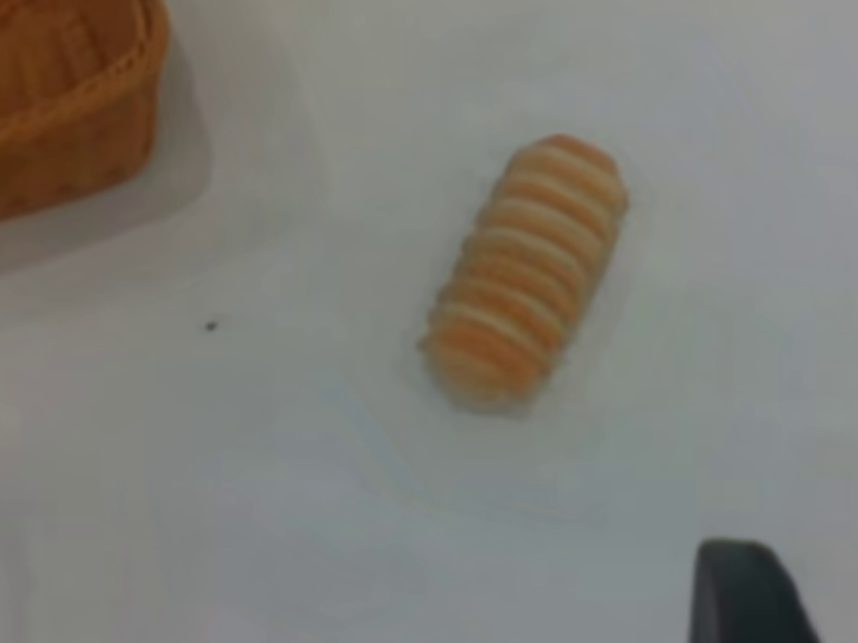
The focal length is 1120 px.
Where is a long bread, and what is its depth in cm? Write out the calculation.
Location: (529, 271)
Edge pixels: (464, 244), (588, 304)
Apparent span = √((588 − 464)² + (304 − 244)²) = 138 px
Actual span ≈ 6.2 cm
Distance from the camera = focal length × actual span / apparent span = 1120 × 6.2 / 138 = 50.3 cm
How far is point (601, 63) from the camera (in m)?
0.622
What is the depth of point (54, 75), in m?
0.577
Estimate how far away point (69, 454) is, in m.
0.501
